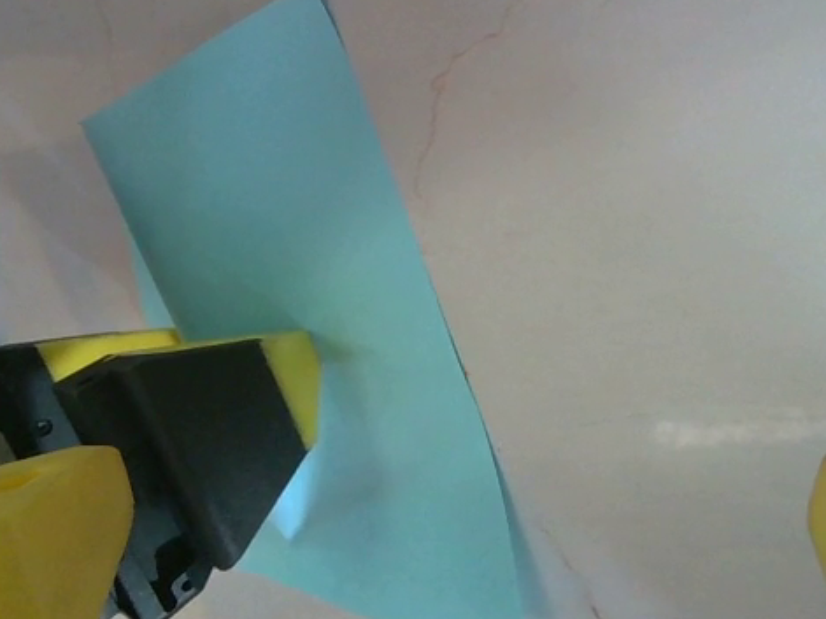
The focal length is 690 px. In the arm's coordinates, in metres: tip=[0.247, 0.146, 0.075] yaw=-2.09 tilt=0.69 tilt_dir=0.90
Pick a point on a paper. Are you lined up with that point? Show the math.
Paper: pixel (244, 165)
Going straight down, the gripper lands at: (668, 315)
Offset right in the picture ≈ -0.145 m
Offset up in the picture ≈ 0.006 m
Picture right, in the arm's axes = (cos(yaw), sin(yaw)) = (cos(-2.09), sin(-2.09)) = (-0.496, -0.868)
Picture up, in the arm's axes = (-sin(yaw), cos(yaw)) = (0.868, -0.496)
Move = offset right · picture right + offset up · picture up = -0.145 · (-0.496, -0.868) + 0.006 · (0.868, -0.496) = (0.077, 0.123) m
New position = tip + move = (0.247, 0.146) + (0.077, 0.123) = (0.324, 0.269) m
Length of the move = √(0.077² + 0.123²) = 0.145 m
Lined up (within 0.02 m)? 0.145 ≥ 0.02, so no
